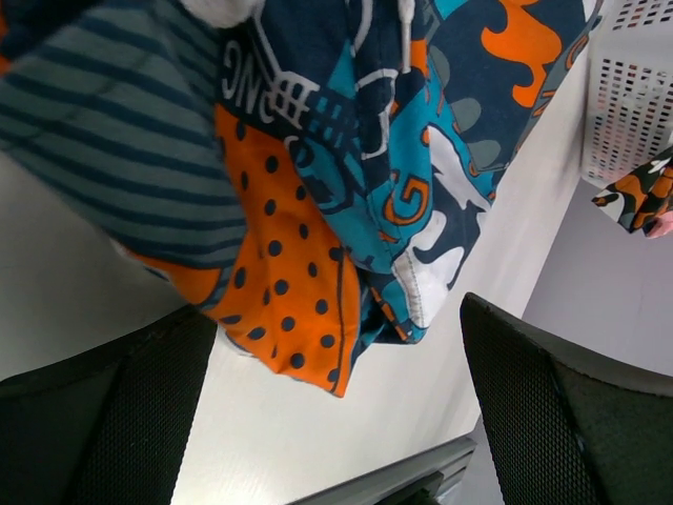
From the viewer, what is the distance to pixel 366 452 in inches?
12.78

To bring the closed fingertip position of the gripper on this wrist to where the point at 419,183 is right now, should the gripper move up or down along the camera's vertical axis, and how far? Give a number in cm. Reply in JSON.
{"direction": "up", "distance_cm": 4.0}

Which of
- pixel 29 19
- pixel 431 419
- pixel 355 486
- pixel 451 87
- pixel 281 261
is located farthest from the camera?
pixel 431 419

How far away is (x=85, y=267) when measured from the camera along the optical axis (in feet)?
0.37

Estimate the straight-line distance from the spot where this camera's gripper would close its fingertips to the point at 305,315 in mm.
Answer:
28

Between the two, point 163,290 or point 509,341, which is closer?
point 509,341

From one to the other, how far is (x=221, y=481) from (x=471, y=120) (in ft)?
0.72

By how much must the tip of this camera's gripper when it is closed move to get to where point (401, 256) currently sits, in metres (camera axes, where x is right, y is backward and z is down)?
(0.026, -0.008, -0.016)

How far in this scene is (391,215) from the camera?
135 millimetres

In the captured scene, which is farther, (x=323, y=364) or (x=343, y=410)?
(x=343, y=410)

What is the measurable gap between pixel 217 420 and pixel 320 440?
10.1 centimetres

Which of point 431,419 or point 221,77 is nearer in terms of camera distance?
point 221,77

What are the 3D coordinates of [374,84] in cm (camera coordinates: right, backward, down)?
(1.0, -11.0, -4.5)

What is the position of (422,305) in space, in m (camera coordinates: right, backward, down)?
(0.040, -0.191, 0.025)

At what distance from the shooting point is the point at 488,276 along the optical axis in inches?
16.89

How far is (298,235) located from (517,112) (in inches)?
5.92

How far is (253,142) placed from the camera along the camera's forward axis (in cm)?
14.0

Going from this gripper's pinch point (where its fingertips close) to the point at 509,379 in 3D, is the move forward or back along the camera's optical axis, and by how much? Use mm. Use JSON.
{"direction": "back", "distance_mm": 43}

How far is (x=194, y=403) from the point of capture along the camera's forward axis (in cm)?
13.0

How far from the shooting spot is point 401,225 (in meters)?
0.14

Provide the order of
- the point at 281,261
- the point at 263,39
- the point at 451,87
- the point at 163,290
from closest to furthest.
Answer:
the point at 263,39
the point at 163,290
the point at 281,261
the point at 451,87

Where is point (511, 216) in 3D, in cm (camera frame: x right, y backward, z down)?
(18.1, -42.3, -3.6)

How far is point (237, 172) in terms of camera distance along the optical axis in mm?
136

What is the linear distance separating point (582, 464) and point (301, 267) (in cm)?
11.8

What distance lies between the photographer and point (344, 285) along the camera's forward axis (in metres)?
0.18
